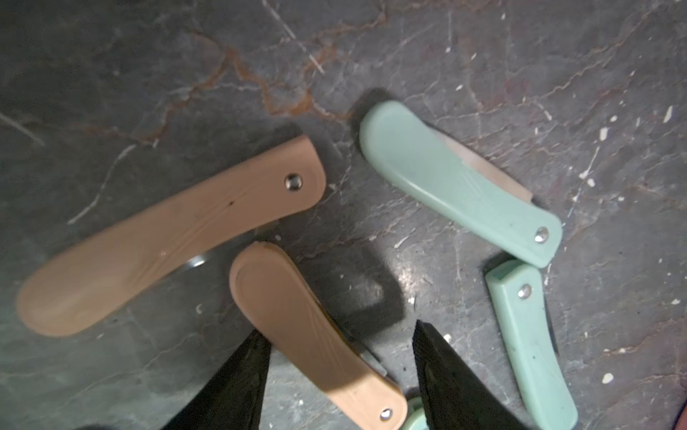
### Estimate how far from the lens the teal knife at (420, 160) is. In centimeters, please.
about 8.4 centimetres

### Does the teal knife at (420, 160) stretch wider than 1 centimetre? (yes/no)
yes

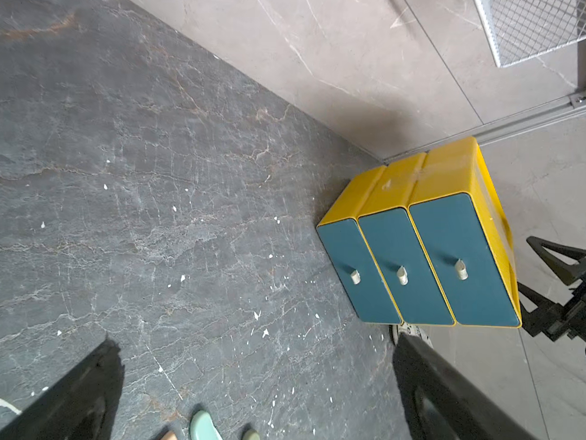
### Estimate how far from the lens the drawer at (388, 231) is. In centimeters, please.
about 42.7 centimetres

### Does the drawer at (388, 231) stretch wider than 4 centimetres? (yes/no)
yes

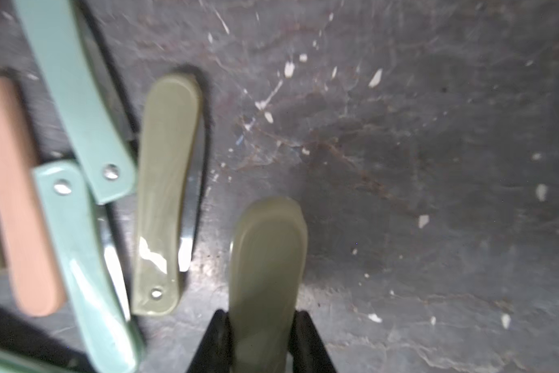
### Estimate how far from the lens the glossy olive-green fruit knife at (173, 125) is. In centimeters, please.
about 11.3 centimetres

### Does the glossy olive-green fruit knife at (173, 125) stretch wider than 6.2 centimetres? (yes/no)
no

